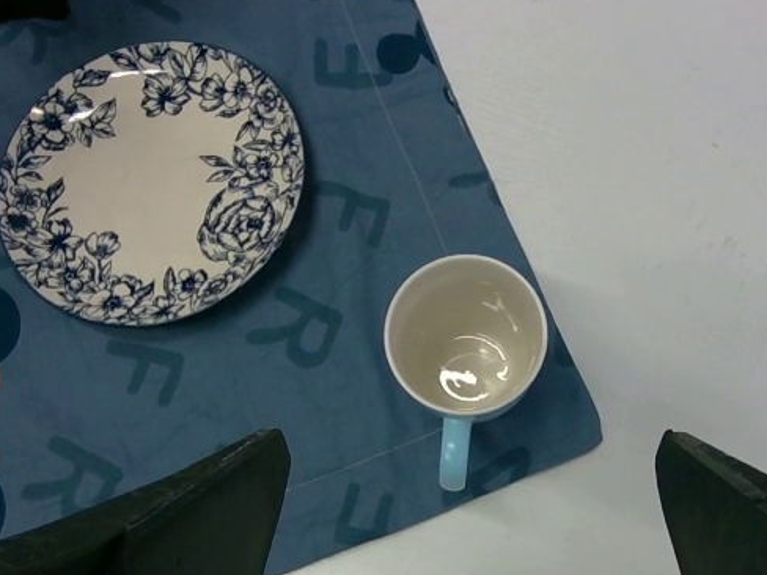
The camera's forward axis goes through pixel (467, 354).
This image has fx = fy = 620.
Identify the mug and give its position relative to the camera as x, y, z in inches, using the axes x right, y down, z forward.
-0.1, -0.4, 16.1
